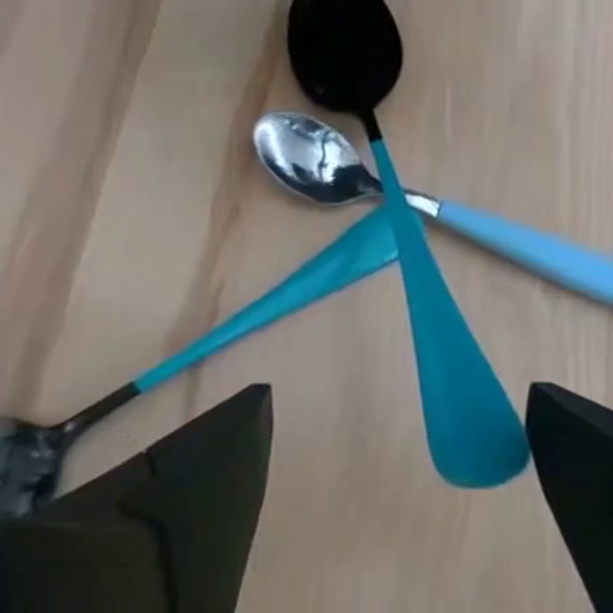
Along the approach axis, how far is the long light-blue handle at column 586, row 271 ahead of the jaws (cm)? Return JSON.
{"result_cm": 9.7}
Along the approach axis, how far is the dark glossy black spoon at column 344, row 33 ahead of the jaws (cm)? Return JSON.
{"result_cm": 13.3}
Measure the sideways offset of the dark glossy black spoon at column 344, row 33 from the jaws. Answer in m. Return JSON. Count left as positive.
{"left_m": 0.011}
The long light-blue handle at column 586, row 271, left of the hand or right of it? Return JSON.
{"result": "right"}
